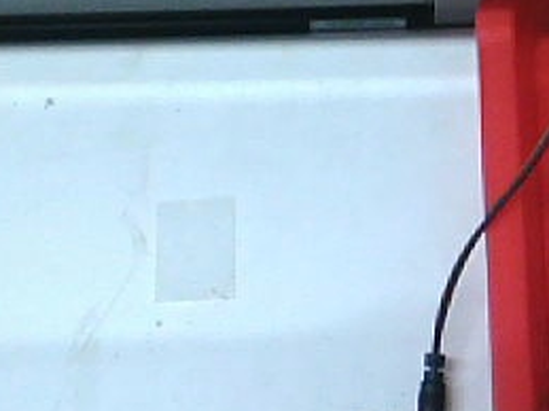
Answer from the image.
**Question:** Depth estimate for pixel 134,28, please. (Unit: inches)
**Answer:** It's roughly 16.9 inches from the lens.

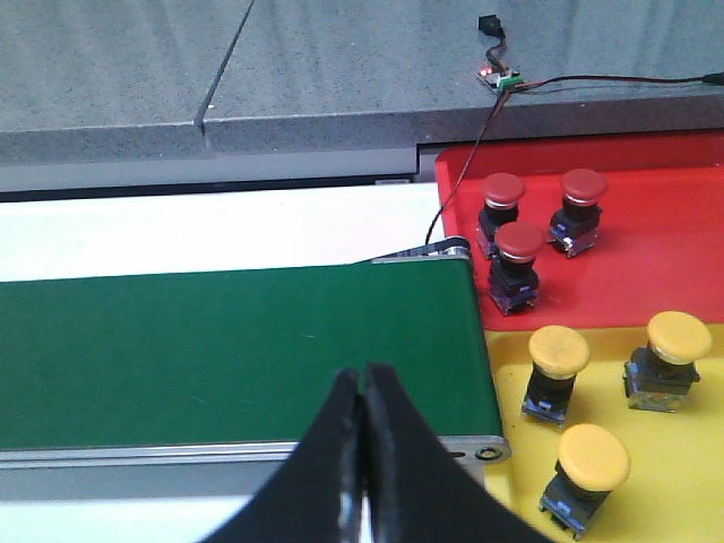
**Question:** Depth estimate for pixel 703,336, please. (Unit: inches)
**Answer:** It's roughly 14.2 inches from the lens.

